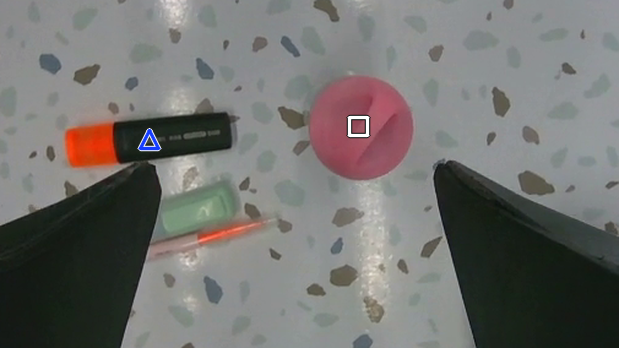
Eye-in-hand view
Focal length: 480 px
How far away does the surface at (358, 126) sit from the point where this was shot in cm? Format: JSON {"estimate_cm": 18.1}
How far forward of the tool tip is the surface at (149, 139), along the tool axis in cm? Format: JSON {"estimate_cm": 10.1}
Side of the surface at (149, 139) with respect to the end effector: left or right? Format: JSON {"estimate": "left"}
